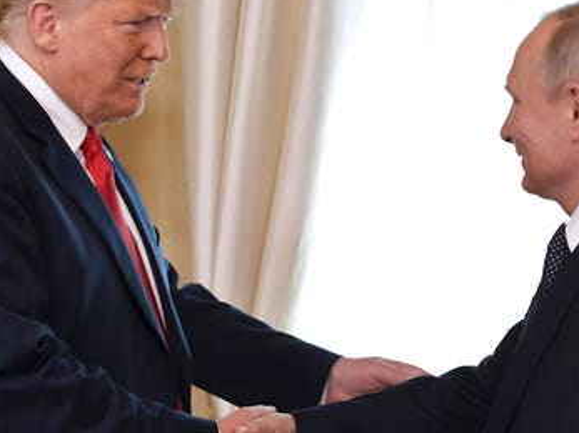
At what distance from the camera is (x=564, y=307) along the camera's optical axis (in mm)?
2121

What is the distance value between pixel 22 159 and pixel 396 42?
1535 millimetres

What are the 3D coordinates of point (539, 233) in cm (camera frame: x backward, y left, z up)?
(-354, -58, -4)

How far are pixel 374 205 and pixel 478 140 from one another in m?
0.31

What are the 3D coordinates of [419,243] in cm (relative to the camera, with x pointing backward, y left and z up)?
(-369, -32, -7)

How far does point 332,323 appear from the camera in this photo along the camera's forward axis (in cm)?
379

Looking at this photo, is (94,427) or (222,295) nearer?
(94,427)

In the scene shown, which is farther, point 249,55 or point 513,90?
point 249,55

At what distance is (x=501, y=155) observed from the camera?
3585 mm

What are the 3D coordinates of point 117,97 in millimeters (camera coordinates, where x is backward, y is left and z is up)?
(-2549, 286, 198)

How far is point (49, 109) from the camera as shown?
2.49 m

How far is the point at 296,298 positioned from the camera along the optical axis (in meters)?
3.78

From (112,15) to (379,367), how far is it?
972 mm

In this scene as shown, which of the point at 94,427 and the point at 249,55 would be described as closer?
the point at 94,427

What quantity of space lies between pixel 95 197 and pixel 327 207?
1.37 m

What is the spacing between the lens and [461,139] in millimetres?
3619

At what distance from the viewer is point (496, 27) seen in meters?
3.55

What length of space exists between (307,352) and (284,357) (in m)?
0.05

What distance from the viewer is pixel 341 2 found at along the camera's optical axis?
12.0ft

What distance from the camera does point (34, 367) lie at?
2.26 metres

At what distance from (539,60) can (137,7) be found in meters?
0.69
